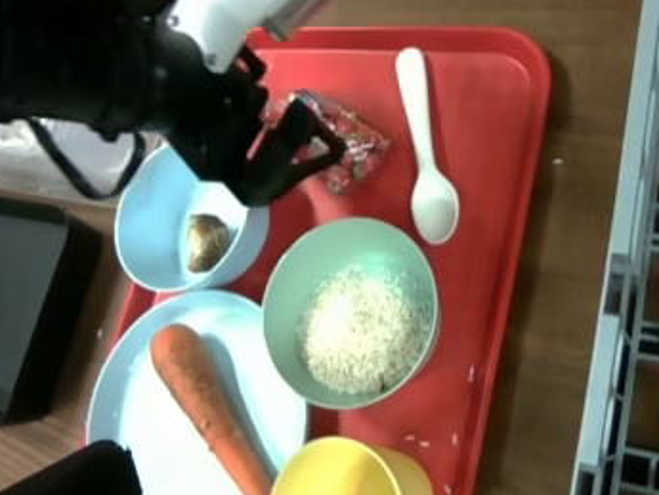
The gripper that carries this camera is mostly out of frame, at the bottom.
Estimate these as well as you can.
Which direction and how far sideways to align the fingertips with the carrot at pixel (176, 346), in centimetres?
17.2 centimetres to the left

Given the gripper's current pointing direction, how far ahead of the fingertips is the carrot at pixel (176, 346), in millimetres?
approximately 287 millimetres

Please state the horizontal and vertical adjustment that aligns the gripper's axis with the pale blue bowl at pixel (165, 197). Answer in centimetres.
19.7 centimetres to the left, then 8.9 centimetres down

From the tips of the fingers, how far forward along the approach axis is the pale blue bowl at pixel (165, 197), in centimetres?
approximately 36.7 centimetres

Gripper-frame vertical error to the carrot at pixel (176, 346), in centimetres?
16.9 centimetres down

